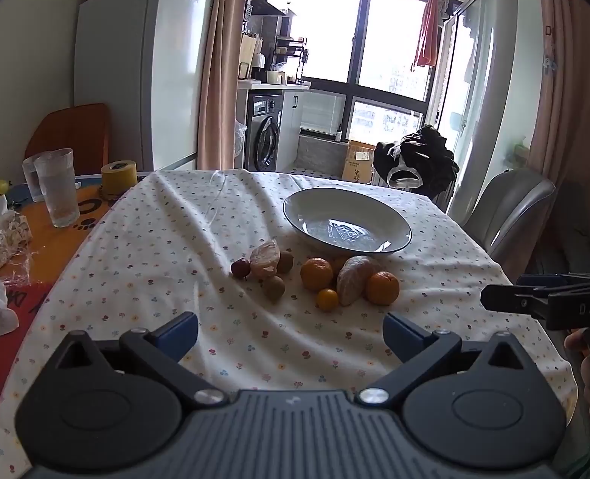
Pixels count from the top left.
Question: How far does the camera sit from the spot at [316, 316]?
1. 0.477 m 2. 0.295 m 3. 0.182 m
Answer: 2. 0.295 m

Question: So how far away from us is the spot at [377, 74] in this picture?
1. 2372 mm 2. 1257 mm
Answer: 1. 2372 mm

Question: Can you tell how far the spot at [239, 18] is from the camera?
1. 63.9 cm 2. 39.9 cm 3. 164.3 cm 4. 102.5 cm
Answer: 4. 102.5 cm

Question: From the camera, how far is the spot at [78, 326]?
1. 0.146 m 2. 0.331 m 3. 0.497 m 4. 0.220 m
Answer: 4. 0.220 m

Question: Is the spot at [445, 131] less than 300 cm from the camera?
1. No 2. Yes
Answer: 2. Yes

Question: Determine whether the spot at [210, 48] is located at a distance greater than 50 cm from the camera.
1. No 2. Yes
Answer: 2. Yes

